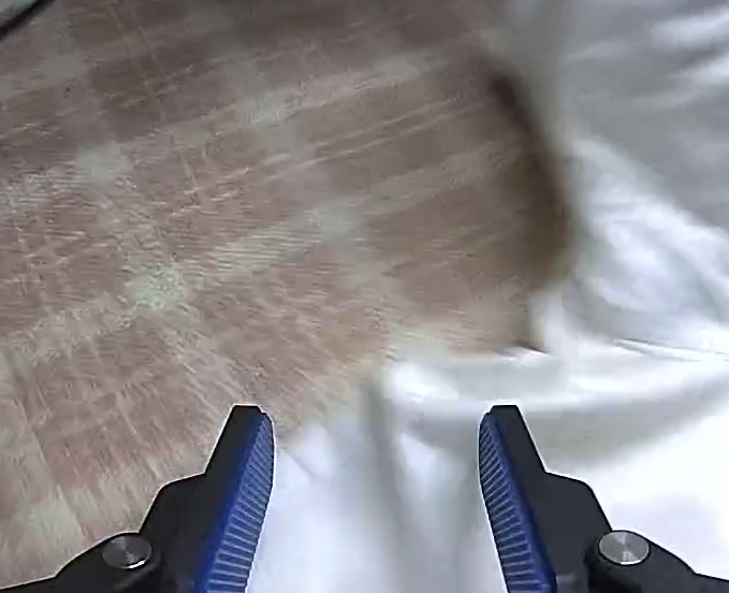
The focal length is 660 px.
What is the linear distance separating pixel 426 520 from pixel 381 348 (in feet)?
0.136

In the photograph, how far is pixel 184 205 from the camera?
0.157 m

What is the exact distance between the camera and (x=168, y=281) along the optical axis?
148 millimetres

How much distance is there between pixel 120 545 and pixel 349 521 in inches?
2.45

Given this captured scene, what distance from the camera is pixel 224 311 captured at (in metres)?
0.149

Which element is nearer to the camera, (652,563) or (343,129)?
(652,563)

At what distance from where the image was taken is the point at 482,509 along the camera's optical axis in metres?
0.133

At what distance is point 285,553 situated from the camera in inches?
5.03

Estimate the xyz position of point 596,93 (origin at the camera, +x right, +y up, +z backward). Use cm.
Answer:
(5.8, 5.0, -15.2)

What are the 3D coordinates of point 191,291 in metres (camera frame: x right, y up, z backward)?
(-0.040, 0.001, -0.149)

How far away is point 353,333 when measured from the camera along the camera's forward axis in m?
0.153

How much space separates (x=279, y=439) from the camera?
13.9 cm

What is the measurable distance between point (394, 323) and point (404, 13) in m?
0.108

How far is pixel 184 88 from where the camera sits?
171mm

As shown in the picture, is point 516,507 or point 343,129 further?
point 343,129

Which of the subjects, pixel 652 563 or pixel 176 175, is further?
pixel 176 175

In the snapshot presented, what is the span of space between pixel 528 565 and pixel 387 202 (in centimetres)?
10.7
